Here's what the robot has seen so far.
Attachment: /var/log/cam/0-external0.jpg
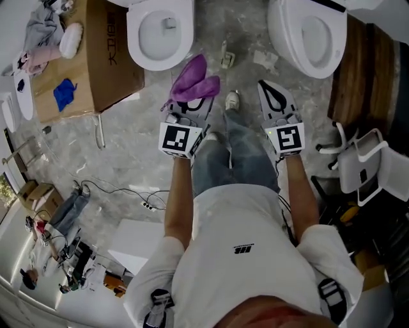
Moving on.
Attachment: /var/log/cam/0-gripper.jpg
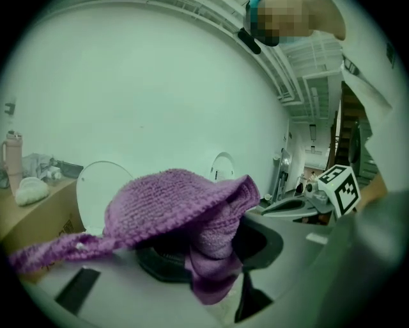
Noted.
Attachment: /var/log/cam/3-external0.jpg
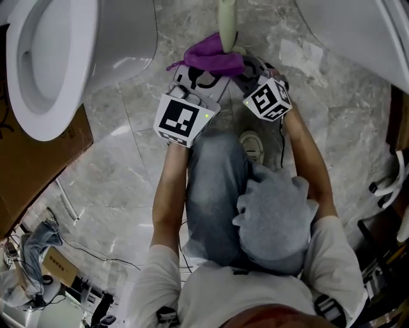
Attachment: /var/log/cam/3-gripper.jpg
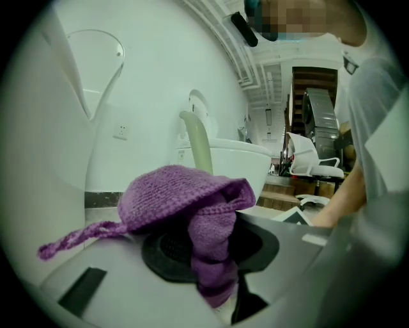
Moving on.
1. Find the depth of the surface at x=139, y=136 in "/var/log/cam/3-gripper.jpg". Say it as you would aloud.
Two feet.
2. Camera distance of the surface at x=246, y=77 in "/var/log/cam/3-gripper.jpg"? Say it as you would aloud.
Six feet.
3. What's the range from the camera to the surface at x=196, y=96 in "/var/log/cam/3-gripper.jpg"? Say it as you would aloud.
Three feet.
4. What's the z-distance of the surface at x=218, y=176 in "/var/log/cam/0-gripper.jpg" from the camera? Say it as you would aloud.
Three feet.
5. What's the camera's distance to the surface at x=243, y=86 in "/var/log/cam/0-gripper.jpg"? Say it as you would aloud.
Three feet.
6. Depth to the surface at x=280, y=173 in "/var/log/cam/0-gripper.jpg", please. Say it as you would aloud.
Five feet.
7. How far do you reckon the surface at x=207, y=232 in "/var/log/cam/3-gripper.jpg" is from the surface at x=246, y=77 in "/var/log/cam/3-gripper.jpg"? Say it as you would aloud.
Ten feet.
